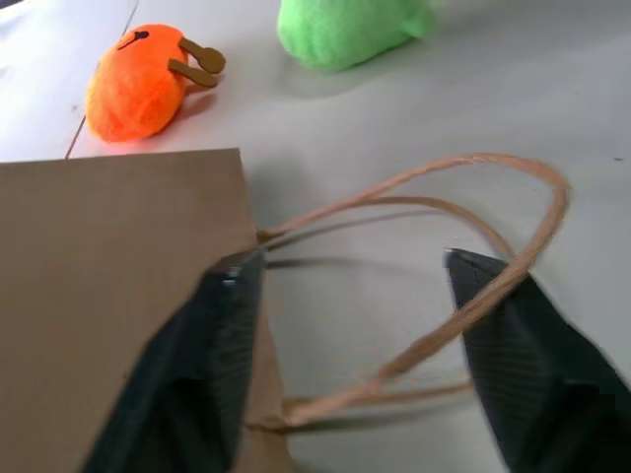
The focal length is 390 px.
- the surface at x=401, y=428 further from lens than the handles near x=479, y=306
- Yes
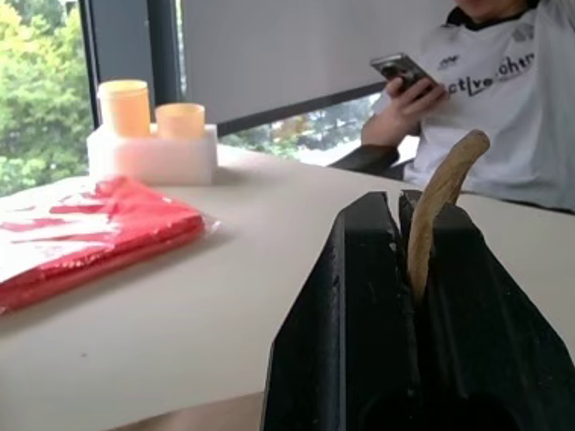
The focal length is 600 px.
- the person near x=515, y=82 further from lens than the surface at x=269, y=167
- Yes
